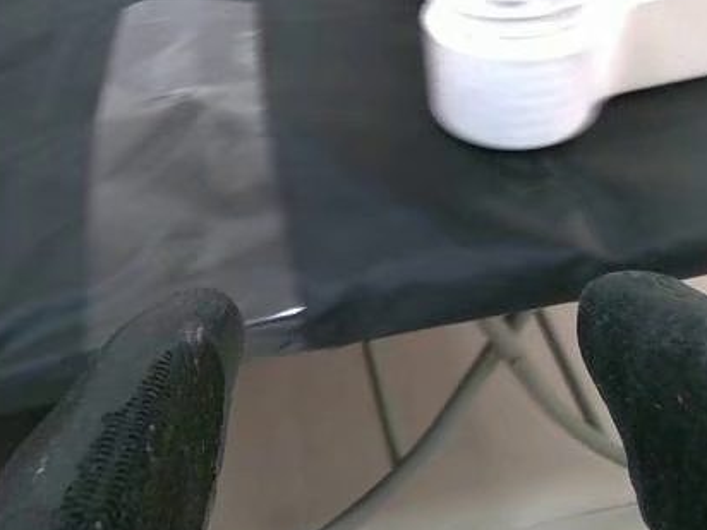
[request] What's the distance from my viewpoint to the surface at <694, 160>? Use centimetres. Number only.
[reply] 21.1
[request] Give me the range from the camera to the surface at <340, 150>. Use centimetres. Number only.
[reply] 23.3
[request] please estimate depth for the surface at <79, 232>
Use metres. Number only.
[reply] 0.219
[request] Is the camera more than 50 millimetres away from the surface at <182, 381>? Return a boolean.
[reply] True
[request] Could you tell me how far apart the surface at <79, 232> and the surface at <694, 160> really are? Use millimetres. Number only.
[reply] 193
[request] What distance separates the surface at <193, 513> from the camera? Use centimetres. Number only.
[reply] 8.3
